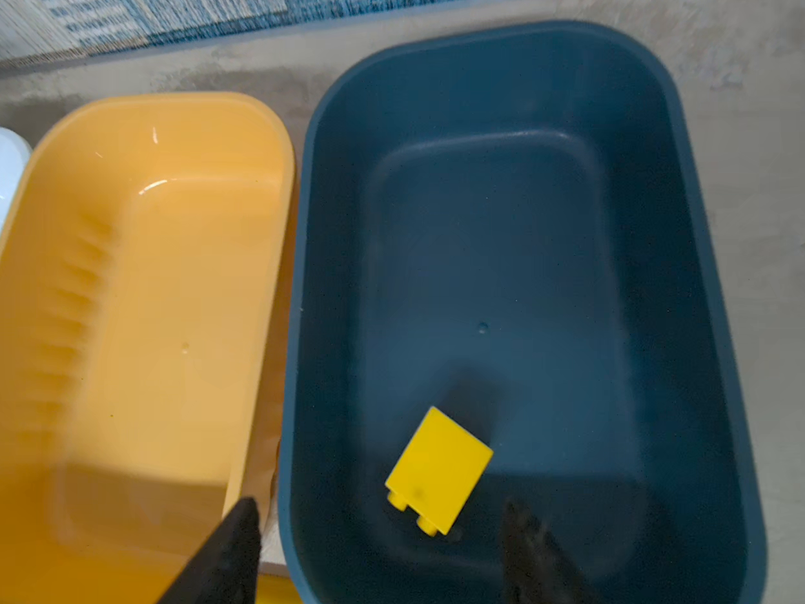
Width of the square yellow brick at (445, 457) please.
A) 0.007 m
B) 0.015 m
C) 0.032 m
C

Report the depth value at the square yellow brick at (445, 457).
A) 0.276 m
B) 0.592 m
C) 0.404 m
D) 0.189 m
D

